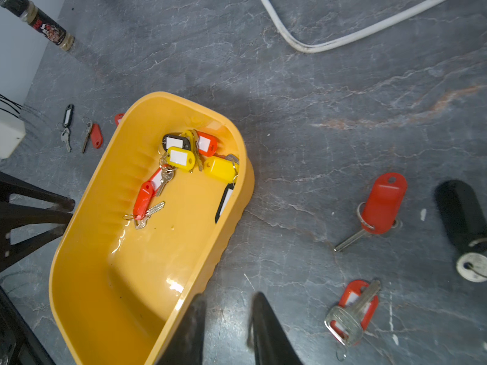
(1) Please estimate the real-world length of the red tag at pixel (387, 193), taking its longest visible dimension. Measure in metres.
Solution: 0.049 m
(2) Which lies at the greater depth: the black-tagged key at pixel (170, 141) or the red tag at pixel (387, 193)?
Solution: the black-tagged key
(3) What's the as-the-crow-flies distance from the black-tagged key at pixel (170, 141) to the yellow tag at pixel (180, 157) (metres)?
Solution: 0.027 m
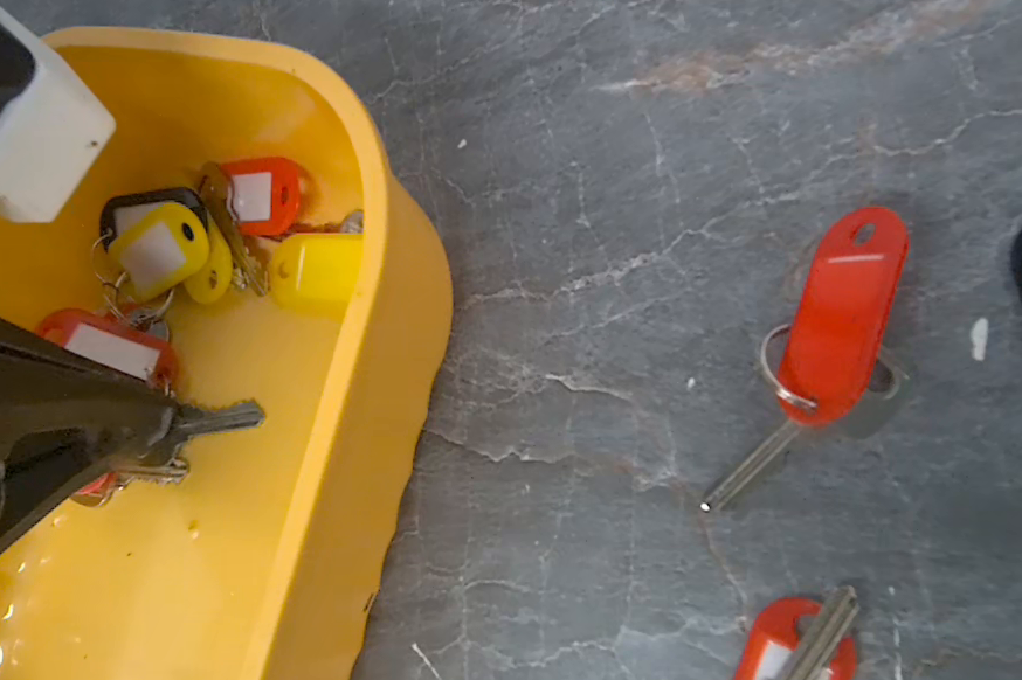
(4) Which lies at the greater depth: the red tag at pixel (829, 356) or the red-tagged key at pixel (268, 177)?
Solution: the red-tagged key
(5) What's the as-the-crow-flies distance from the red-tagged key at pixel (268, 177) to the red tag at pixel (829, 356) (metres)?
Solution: 0.170 m
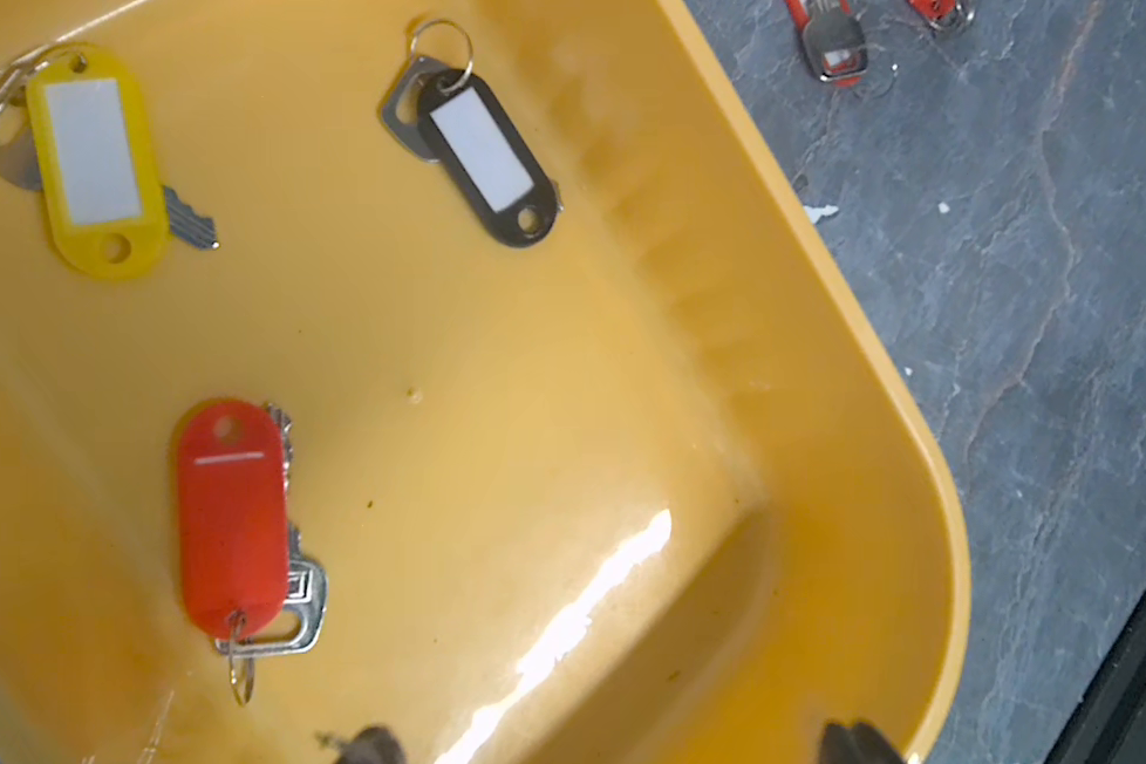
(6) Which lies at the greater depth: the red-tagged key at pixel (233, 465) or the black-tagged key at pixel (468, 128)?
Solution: the black-tagged key
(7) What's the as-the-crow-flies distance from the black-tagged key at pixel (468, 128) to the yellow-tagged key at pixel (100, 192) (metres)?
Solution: 0.085 m
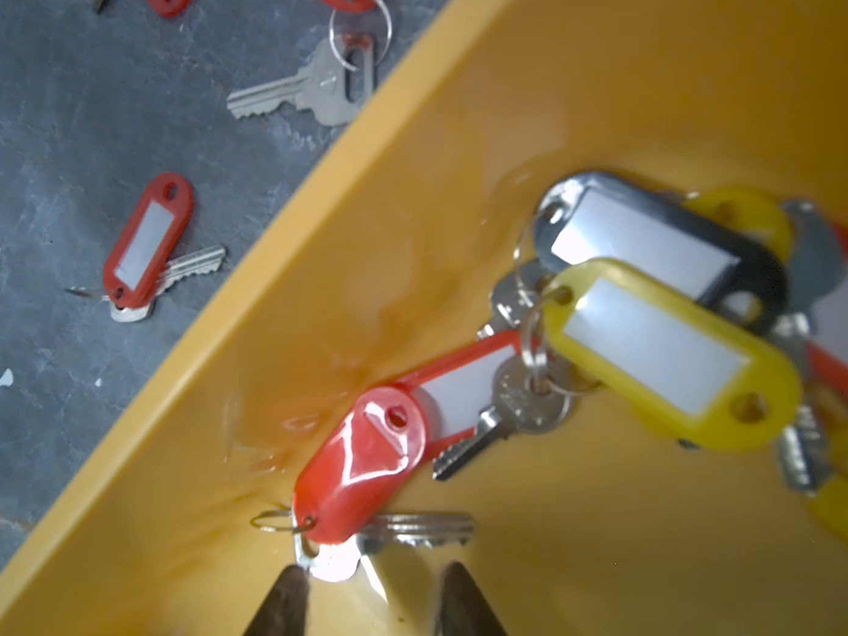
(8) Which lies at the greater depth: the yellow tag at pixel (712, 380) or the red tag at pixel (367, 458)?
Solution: the red tag
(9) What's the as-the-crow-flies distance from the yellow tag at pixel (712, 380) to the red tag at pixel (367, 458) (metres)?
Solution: 0.073 m
